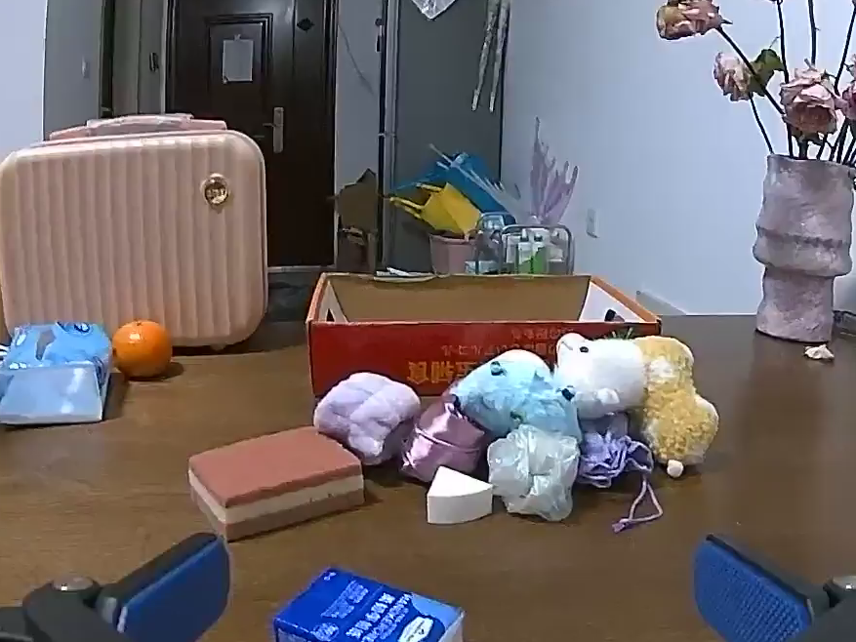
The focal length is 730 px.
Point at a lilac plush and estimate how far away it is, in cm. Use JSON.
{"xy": [372, 411], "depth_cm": 48.8}
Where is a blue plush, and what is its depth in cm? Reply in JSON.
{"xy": [513, 389], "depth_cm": 47.3}
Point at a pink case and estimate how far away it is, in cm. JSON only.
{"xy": [112, 230], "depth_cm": 68.9}
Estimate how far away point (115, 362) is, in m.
0.666
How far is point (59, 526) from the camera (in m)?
0.414
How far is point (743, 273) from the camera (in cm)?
140.6
